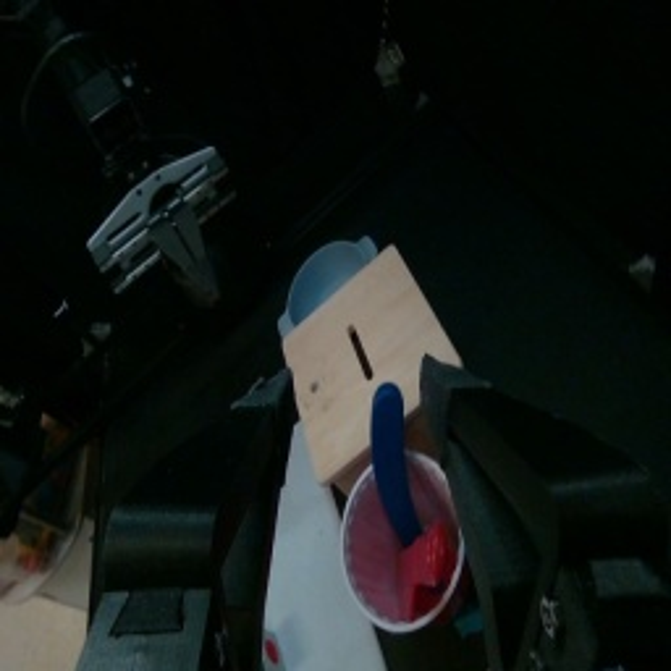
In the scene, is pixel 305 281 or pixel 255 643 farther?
pixel 305 281

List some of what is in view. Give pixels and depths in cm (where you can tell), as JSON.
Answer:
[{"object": "red cup", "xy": [407, 551]}, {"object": "blue knife", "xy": [389, 452], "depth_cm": 30.9}]

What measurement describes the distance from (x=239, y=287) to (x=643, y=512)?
608 mm

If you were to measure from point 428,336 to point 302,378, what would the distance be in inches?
4.94

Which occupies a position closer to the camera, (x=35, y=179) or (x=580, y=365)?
(x=580, y=365)

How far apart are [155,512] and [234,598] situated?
38 mm

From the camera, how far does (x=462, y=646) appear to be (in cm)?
33.1

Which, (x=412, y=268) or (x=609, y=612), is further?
(x=412, y=268)

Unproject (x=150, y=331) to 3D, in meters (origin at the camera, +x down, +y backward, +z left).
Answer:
(-0.006, -0.724, 0.333)

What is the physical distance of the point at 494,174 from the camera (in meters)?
0.55

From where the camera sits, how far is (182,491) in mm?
80

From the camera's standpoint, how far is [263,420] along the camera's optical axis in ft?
0.36

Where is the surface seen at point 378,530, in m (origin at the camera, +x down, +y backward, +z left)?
(0.124, -0.350, -0.035)

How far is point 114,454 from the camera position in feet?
2.14

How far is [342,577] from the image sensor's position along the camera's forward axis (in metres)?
0.40

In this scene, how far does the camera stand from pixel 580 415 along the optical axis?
14.67 inches

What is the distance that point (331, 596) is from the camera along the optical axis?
401mm

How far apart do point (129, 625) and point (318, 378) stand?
1.074 ft
